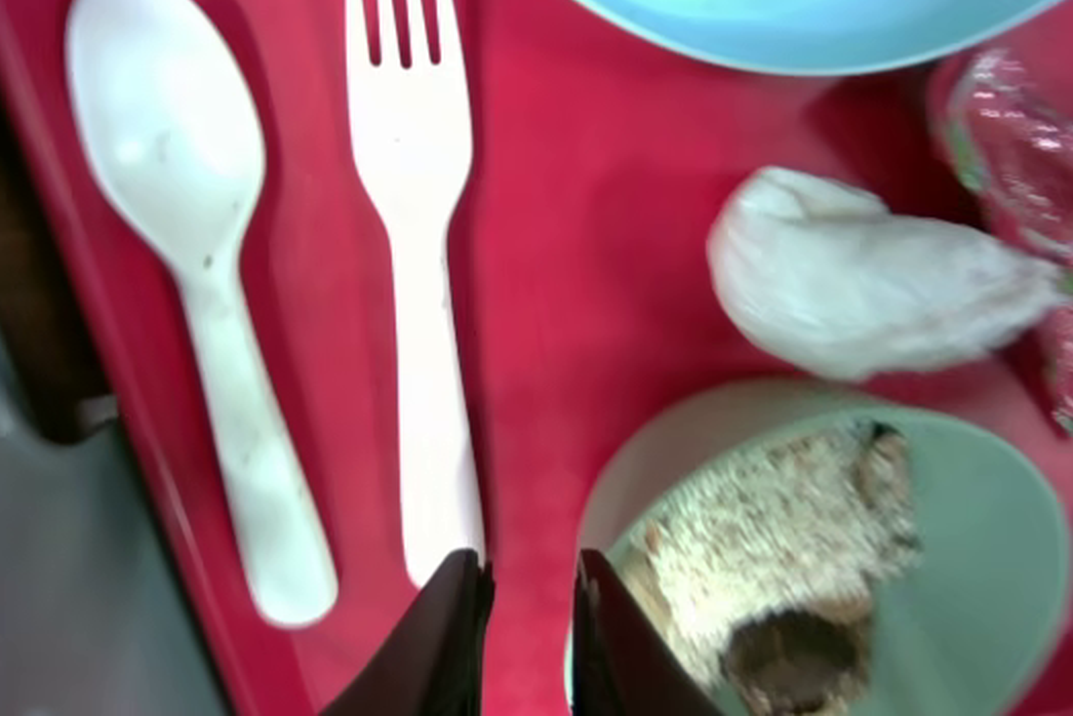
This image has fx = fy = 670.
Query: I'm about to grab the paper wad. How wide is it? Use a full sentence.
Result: To fit around the paper wad, the fingers should spread 36 millimeters.
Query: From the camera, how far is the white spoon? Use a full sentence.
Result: From where the picture was taken, the white spoon is about 141 millimeters away.
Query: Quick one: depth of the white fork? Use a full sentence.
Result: The depth of the white fork is 152 millimeters.
